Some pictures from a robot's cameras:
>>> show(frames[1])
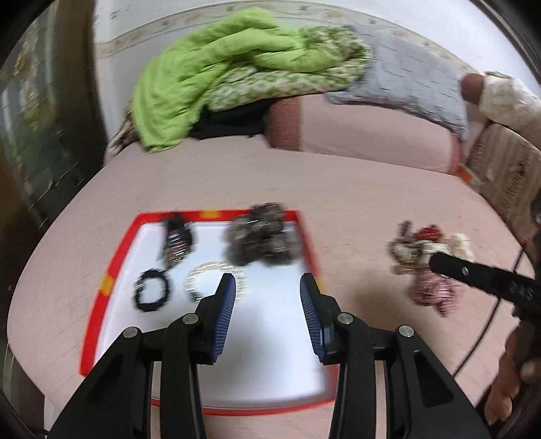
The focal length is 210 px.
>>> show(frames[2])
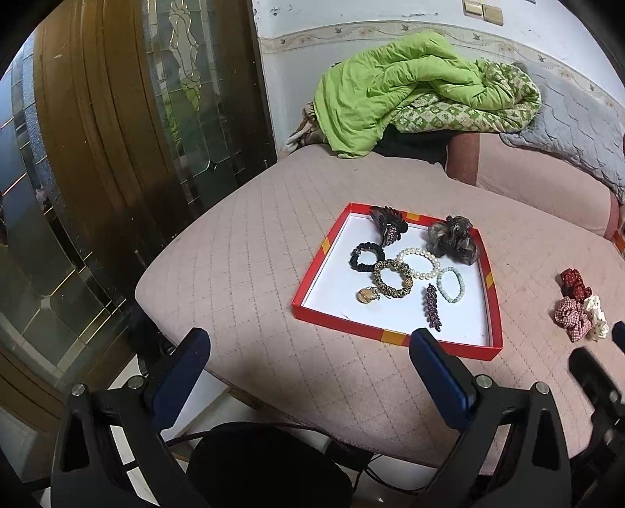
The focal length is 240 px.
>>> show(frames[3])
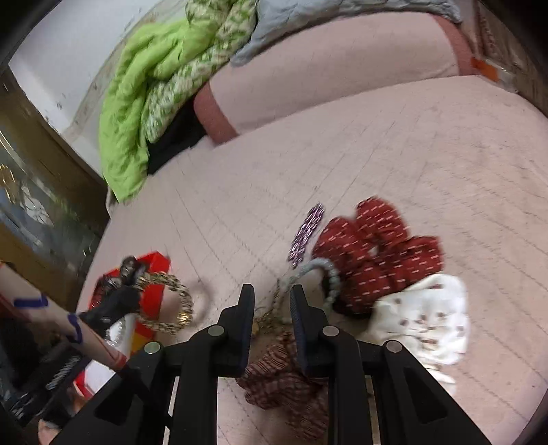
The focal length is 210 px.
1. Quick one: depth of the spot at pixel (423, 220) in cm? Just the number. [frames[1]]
35.6
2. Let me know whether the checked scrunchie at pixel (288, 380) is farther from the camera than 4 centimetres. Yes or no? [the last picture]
yes
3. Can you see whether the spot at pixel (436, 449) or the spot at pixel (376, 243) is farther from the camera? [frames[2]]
spot at pixel (376, 243)
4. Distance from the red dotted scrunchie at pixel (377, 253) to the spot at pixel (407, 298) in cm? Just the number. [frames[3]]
4.4
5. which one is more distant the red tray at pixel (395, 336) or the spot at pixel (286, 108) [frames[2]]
spot at pixel (286, 108)
